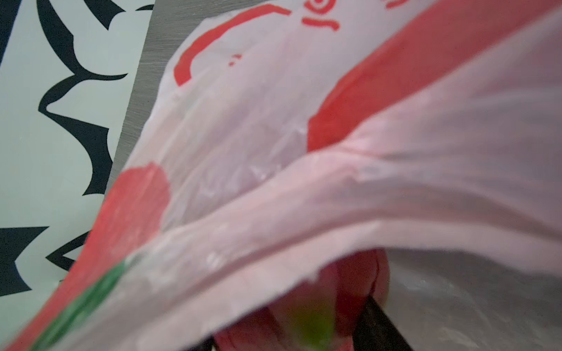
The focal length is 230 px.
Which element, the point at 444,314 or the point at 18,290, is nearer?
the point at 444,314

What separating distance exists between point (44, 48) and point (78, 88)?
5.8cm

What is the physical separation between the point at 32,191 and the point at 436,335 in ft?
1.715

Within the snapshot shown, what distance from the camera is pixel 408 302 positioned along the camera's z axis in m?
0.149

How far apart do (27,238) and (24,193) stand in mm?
69

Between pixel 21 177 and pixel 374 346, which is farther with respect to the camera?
pixel 21 177

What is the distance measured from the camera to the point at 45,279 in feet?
1.325

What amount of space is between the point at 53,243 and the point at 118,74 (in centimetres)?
28.3

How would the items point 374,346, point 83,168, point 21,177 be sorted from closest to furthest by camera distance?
point 374,346
point 21,177
point 83,168

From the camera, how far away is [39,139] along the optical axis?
13.97 inches

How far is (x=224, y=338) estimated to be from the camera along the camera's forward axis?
0.229 feet

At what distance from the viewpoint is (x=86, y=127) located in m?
0.394

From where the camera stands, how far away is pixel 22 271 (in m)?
0.378

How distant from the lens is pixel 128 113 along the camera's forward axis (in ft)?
1.238

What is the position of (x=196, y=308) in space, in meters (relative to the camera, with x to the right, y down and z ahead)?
(-0.025, 0.036, 0.071)

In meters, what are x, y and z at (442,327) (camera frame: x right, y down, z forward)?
(0.095, 0.082, 0.139)

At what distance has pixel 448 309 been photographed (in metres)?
0.138
